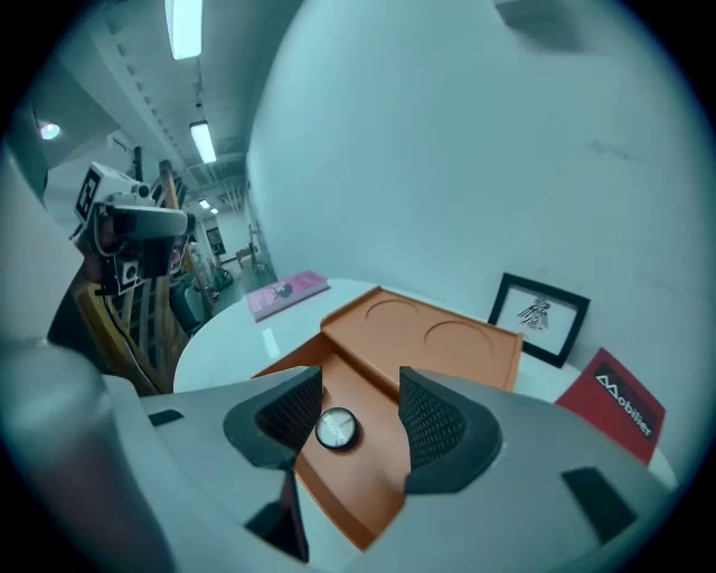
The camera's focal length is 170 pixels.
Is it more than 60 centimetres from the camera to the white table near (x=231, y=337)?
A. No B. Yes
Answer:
A.
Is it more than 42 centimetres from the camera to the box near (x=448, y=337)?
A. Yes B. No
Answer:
B.
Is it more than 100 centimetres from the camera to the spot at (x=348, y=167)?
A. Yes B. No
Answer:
B.
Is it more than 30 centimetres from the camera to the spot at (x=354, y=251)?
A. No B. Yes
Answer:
B.
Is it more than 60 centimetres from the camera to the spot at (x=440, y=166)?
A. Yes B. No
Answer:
B.
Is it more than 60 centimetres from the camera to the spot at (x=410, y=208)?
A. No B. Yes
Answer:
A.
